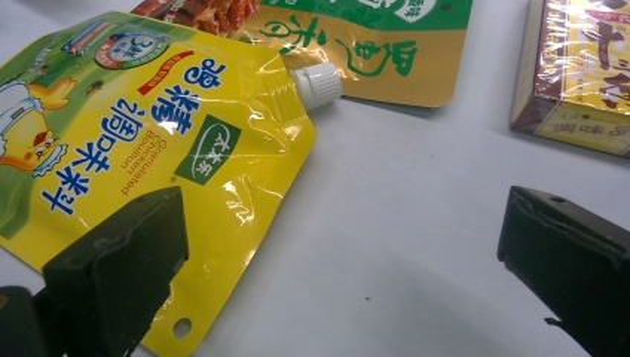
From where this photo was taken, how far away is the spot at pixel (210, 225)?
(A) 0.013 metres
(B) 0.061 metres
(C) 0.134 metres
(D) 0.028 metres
(C) 0.134 metres
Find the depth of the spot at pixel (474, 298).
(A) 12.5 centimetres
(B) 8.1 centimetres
(A) 12.5 centimetres
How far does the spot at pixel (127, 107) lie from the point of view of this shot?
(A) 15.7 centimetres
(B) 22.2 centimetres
(A) 15.7 centimetres
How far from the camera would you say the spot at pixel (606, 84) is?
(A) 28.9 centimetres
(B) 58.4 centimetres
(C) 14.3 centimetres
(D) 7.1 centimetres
(C) 14.3 centimetres
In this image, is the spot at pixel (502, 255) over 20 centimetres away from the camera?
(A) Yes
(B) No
(B) No
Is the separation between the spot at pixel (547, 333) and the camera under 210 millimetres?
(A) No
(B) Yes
(B) Yes
